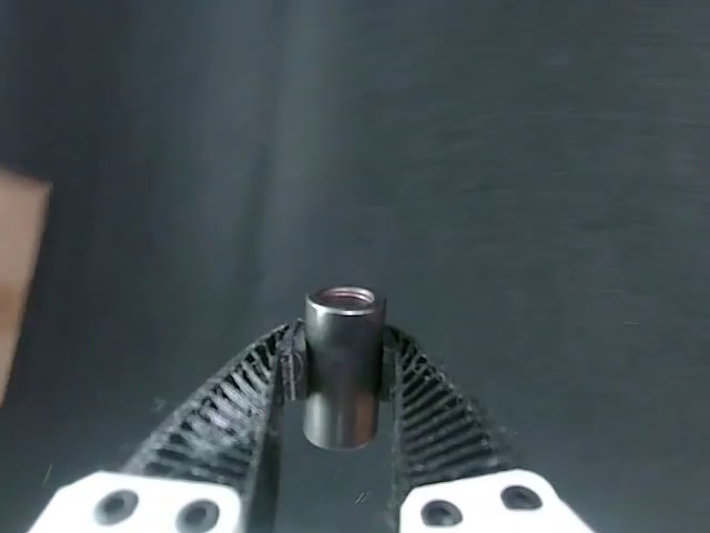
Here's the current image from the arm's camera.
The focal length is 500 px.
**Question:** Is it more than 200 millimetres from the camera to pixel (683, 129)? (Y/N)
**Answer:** Y.

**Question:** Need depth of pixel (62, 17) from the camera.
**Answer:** Approx. 421 millimetres.

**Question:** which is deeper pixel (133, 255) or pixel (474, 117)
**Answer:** Pixel (133, 255).

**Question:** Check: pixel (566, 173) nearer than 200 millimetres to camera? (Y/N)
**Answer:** N.

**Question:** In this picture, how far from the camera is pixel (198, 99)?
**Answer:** Approx. 375 millimetres.

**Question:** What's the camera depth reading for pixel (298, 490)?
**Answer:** Approx. 325 millimetres.

